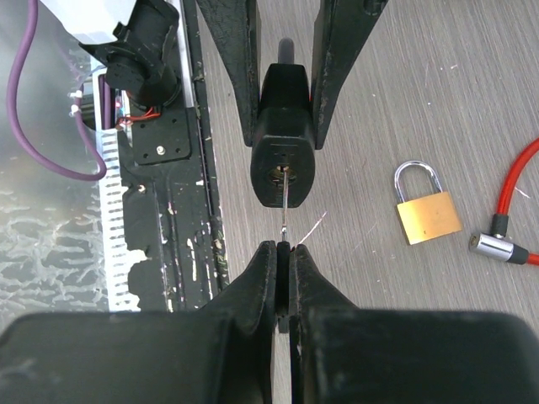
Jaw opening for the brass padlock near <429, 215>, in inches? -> Maybe 2.5 in.
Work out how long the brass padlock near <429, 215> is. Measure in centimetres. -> Roughly 10.0 cm at its longest.
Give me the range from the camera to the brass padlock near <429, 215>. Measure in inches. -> Depth: 16.9 in.
